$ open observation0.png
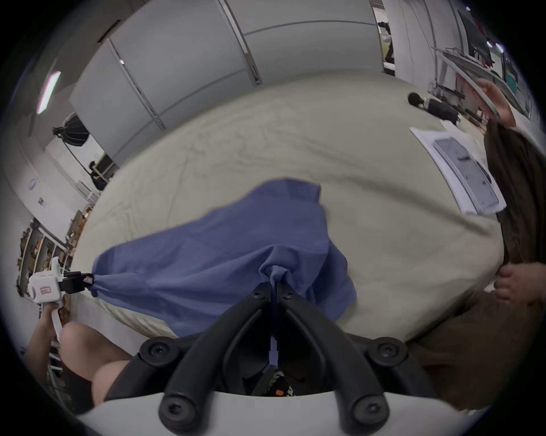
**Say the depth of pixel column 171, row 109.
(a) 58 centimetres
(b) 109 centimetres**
b

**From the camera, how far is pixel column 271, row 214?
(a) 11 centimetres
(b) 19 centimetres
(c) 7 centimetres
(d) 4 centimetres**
b

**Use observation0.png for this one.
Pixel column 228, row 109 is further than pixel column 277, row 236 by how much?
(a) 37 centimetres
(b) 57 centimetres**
a

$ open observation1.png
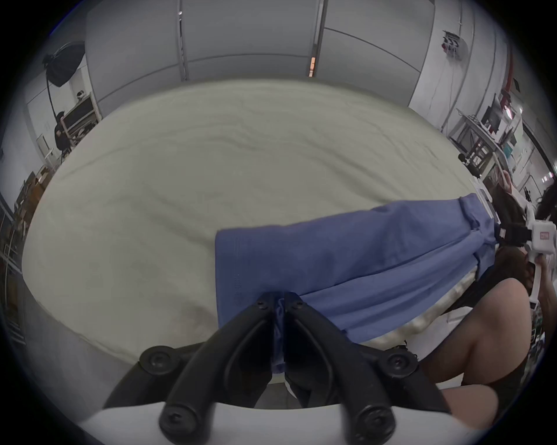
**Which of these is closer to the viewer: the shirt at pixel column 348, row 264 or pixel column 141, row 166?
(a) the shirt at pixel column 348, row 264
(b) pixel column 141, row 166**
a

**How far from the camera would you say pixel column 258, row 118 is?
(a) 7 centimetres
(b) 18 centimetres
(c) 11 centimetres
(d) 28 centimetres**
d

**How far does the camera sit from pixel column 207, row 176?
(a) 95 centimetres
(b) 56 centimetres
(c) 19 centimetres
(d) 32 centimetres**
c

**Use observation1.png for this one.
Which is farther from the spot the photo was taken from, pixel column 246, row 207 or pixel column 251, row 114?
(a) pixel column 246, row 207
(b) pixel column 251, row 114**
b

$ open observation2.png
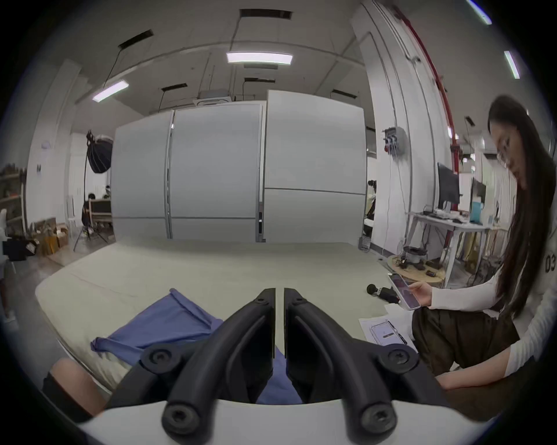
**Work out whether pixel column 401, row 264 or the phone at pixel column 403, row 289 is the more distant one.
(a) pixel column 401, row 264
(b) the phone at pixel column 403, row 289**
a

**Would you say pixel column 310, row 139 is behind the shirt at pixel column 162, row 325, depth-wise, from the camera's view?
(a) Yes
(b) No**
a

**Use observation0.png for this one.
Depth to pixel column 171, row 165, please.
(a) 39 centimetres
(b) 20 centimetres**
a

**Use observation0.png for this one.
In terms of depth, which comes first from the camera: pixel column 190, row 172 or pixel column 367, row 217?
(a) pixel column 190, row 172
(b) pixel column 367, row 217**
b

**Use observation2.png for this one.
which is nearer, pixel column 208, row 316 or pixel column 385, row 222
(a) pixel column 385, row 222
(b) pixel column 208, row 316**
b

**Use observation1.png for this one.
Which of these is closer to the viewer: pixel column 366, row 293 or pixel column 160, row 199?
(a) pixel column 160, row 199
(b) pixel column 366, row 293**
b

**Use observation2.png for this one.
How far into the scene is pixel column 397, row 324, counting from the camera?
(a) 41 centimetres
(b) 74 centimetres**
a

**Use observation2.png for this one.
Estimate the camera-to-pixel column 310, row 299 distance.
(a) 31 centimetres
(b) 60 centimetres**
b

